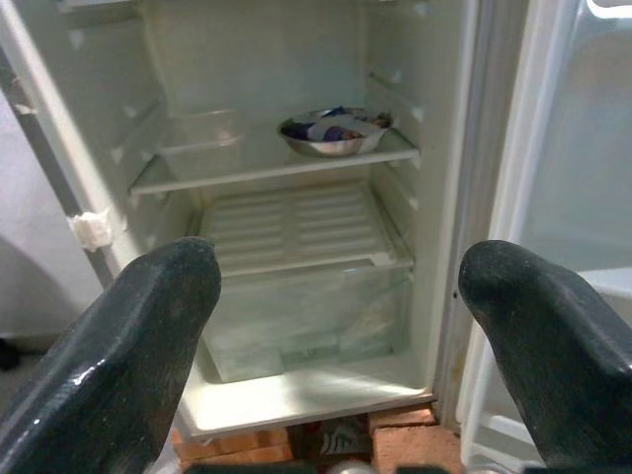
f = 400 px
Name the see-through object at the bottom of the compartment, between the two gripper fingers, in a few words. A clear plastic drawer
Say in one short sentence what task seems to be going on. A gripper seems to be reaching into an open fridge, perhaps to take out or put away something.
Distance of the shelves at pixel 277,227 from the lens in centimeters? 69.6 centimetres
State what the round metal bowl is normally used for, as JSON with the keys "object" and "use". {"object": "metal bowl", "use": "holding or serving food"}
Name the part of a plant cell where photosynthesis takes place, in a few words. The chloroplast
